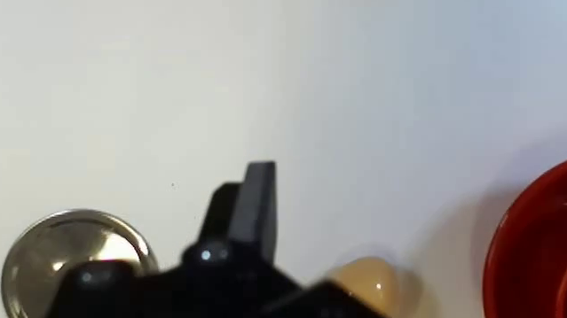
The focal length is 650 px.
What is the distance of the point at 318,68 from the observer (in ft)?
1.355

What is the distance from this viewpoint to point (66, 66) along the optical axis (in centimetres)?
41.4

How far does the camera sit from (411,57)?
41.2cm

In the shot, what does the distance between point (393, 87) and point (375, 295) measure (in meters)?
0.131

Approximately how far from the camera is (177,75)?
1.359ft

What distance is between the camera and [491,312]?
0.379 m

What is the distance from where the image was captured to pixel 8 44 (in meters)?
0.413

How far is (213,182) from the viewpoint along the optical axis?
42.2 centimetres

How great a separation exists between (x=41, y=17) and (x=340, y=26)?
0.609 ft

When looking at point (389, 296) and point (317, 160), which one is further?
point (317, 160)

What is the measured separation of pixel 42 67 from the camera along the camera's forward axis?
1.360 feet

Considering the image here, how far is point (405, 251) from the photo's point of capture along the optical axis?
428mm

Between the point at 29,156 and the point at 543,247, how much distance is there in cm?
32.2

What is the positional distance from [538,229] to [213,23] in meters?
0.240

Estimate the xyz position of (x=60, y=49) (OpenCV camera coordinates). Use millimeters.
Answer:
(-138, -69, 413)

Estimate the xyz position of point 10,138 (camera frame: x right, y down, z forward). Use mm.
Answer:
(-169, -13, 420)

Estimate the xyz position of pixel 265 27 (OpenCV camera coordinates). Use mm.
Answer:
(-11, -84, 410)

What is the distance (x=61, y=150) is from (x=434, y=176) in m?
0.238

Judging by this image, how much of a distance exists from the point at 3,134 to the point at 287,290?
36.3 centimetres

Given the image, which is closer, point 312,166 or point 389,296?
point 389,296
